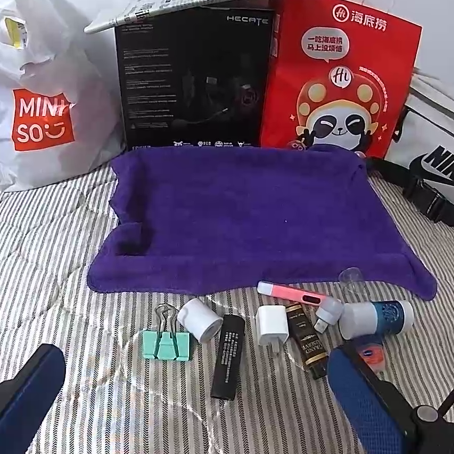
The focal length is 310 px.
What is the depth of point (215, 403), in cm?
24.5
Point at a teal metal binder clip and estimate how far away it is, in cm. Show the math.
Pixel: (164, 343)
Edge pixels: (142, 332), (187, 332)
Size in pixels = 187 - 142 = 45 px
Real size ≈ 4.2 cm
Depth = focal length × real size / size in pixels = 310 × 4.2 / 45 = 28.9 cm
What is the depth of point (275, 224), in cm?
37.6
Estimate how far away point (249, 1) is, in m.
0.31
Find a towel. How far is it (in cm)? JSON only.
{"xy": [209, 219], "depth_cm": 37.9}
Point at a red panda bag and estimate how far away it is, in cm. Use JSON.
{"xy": [340, 73], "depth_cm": 36.3}
